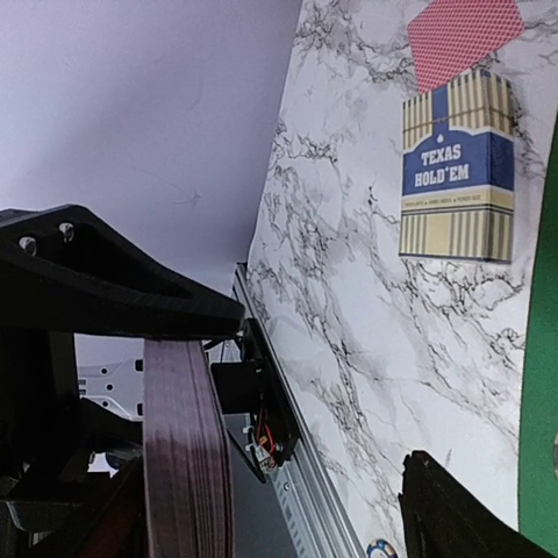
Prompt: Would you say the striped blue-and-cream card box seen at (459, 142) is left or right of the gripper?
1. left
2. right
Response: 2

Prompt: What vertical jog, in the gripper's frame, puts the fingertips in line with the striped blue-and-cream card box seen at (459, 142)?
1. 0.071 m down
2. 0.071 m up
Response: 2

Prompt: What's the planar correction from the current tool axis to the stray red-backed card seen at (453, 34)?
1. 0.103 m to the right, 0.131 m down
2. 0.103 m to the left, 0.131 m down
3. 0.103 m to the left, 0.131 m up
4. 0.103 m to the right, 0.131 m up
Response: 4

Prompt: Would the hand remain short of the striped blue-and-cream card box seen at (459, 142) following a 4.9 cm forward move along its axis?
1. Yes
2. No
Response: 1

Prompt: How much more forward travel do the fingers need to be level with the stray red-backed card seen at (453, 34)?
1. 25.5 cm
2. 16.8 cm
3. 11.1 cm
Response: 2

